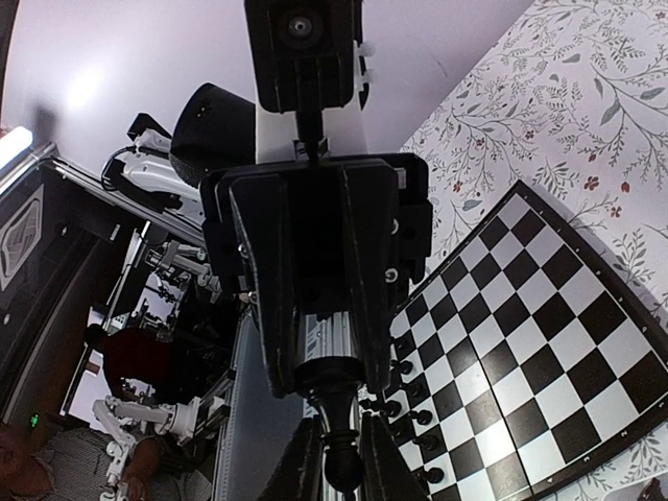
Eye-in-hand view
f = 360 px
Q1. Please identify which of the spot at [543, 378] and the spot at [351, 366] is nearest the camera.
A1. The spot at [351, 366]

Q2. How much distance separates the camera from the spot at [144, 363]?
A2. Roughly 2671 mm

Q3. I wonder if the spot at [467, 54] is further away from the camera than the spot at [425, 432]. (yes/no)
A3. Yes

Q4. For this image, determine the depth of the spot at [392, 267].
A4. Roughly 155 mm

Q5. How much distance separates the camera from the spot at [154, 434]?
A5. Roughly 978 mm

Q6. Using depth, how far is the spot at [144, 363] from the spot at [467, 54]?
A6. Roughly 3141 mm

